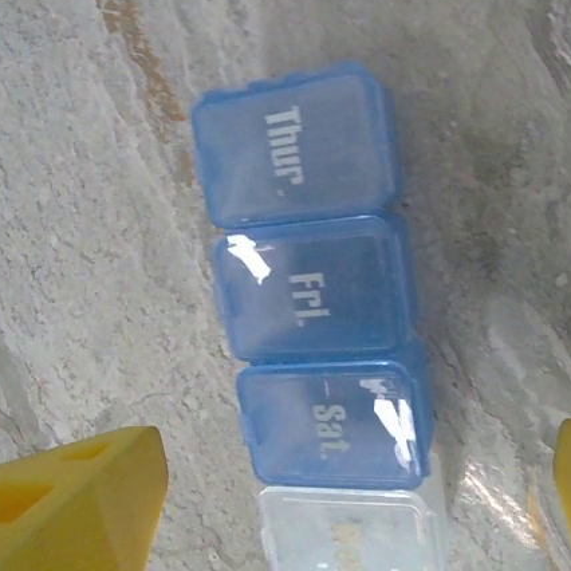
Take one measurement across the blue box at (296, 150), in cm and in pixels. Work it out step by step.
Real size ≈ 2.8 cm
Opposite edges: (286, 76), (307, 219)
Apparent size = √((307 - 286)² + (219 - 76)²) = 145 px
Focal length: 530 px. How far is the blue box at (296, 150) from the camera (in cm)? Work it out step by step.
Distance from the camera = focal length × real size / apparent size = 530 × 2.8 / 145 = 10.2 cm
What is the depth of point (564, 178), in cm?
11.0
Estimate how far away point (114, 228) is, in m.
0.145
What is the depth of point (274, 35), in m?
0.123
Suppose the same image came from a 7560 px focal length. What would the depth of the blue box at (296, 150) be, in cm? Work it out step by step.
Distance from the camera = focal length × real size / apparent size = 7560 × 2.8 / 145 = 146.0 cm
